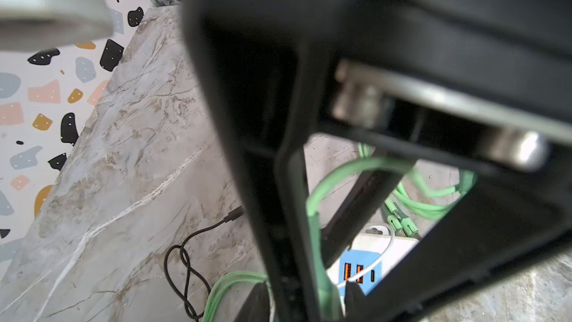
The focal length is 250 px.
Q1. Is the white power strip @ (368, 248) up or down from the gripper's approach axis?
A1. down

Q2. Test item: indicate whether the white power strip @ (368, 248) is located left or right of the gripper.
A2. right

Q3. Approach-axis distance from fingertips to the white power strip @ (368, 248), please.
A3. 0.088 meters

